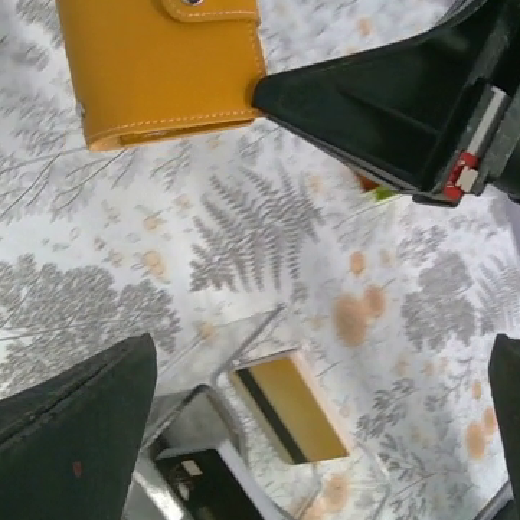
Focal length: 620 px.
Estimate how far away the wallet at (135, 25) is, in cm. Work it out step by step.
Real span: about 7.7 cm
Opposite edges: (65, 38), (255, 3)
Span in pixels = sqrt((255 - 65)^2 + (38 - 3)^2) = 193 px
Depth = focal length * real span / span in pixels = 620 * 7.7 / 193 = 24.7 cm
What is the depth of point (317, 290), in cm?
51.5
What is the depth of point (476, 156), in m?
0.25
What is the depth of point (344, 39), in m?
0.62
